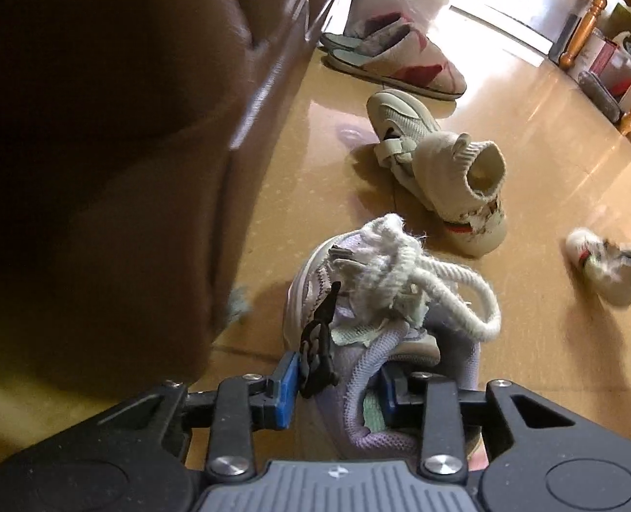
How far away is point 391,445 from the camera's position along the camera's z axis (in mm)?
104

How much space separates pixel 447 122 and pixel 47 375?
588mm

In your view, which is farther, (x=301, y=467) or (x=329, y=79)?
(x=329, y=79)

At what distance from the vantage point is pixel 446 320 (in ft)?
0.404

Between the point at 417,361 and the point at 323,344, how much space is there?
1.39 inches

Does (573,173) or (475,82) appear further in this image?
(475,82)

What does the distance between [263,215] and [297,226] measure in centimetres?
3.1

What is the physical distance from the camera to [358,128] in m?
0.438

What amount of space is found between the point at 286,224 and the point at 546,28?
7.250 feet

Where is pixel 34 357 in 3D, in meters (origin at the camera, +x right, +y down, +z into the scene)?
(-0.198, 0.068, 0.190)

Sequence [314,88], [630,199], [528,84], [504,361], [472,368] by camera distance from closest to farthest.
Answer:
[472,368] < [504,361] < [314,88] < [630,199] < [528,84]

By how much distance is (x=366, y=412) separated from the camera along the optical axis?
11.5 centimetres

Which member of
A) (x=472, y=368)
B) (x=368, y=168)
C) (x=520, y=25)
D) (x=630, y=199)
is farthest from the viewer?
(x=520, y=25)

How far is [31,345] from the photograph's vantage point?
19.4 cm

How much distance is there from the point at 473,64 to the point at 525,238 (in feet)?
2.263

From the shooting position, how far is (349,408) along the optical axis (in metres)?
0.112

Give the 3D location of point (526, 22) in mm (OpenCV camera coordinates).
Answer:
(1171, -1364, 1498)

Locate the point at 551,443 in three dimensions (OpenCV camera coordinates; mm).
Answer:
(48, 39, 56)

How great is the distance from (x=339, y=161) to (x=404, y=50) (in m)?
0.298

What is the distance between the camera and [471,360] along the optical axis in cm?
12.5

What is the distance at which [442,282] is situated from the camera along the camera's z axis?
0.120m

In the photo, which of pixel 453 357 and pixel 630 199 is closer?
pixel 453 357

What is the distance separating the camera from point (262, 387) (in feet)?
0.335
